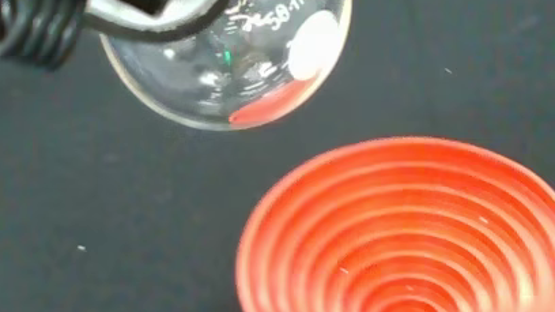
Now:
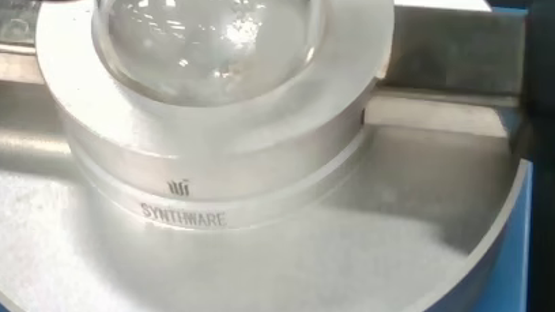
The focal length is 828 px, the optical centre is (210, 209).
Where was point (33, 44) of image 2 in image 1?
out of view
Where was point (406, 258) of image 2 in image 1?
out of view
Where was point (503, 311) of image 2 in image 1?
out of view
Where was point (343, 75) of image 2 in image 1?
out of view
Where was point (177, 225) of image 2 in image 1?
out of view
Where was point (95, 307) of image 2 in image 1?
out of view
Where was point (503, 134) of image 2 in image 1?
out of view
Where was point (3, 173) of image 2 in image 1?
out of view
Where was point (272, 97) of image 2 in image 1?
out of view
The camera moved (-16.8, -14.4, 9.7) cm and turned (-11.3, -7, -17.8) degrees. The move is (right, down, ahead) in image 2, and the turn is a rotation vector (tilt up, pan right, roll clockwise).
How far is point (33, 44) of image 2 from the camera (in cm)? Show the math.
Match in image 1: out of view, so can't triangulate
Depth by eye ≈ 18.8 cm
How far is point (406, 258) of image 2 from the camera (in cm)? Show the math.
Match in image 1: out of view, so can't triangulate
Depth by eye ≈ 17.7 cm
